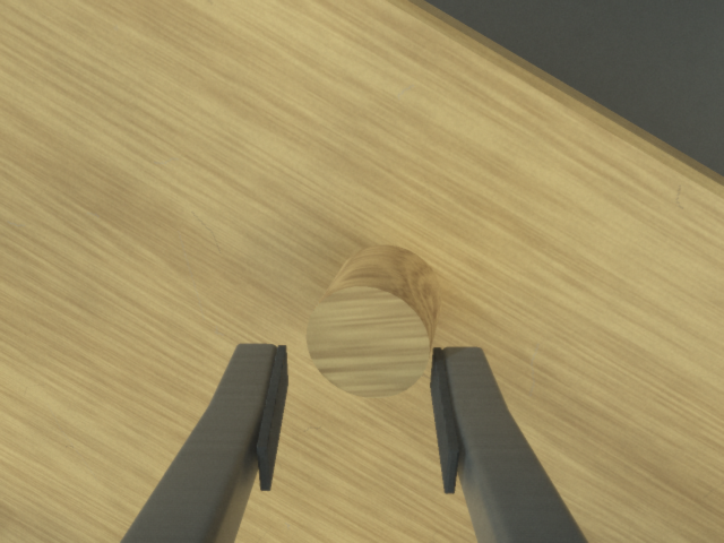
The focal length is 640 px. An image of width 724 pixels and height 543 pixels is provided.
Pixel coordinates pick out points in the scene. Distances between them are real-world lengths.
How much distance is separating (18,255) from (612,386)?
0.161 metres

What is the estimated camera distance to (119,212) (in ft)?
0.547

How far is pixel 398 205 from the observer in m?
0.150

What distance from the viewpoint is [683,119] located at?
73.7 cm

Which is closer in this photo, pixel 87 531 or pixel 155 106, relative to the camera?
pixel 155 106

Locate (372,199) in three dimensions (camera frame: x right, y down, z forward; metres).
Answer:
(0.003, -0.017, 0.150)

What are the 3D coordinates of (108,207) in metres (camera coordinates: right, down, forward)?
(-0.066, -0.017, 0.167)

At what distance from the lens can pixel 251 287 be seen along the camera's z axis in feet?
0.547

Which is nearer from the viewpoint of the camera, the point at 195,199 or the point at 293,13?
the point at 293,13

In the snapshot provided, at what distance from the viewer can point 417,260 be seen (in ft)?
0.495

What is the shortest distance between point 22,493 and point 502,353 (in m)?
0.170

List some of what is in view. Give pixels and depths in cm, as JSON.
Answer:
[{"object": "cylinder", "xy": [376, 322], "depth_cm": 13.4}]

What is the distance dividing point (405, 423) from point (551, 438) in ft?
0.124

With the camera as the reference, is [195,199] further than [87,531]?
No

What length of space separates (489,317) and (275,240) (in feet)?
0.183

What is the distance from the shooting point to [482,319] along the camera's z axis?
156 millimetres

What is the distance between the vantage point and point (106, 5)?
0.480 feet

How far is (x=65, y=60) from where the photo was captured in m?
0.154
